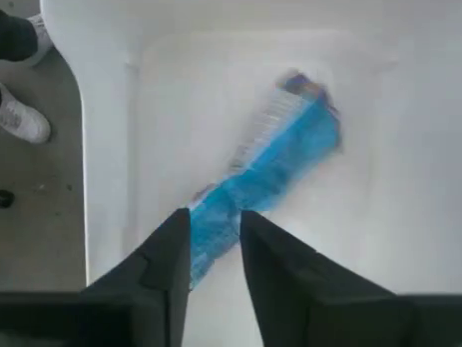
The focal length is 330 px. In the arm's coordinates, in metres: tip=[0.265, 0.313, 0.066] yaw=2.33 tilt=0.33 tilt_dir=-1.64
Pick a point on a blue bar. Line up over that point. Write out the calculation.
Blue bar: pixel (275, 157)
Spot straight below the gripper: (232, 195)
Gap right in the image ≈ 0.019 m
Gap up in the image ≈ 0.017 m
Image right, in the arm's axes = (cos(yaw), sin(yaw)) = (cos(2.33), sin(2.33)) = (-0.688, 0.725)
Image up, in the arm's axes = (-sin(yaw), cos(yaw)) = (-0.725, -0.688)
Move = gap right × image right + gap up × image up = 0.019 × (-0.688, 0.725) + 0.017 × (-0.725, -0.688) = (-0.025, 0.002) m
Goal = tip + move = (0.265, 0.313) + (-0.025, 0.002) = (0.240, 0.315) m
Distance to move = √((-0.025)² + 0.002²) = 0.025 m
Lined up to begin with (within 0.02 m)? 0.025 ≥ 0.02, so no
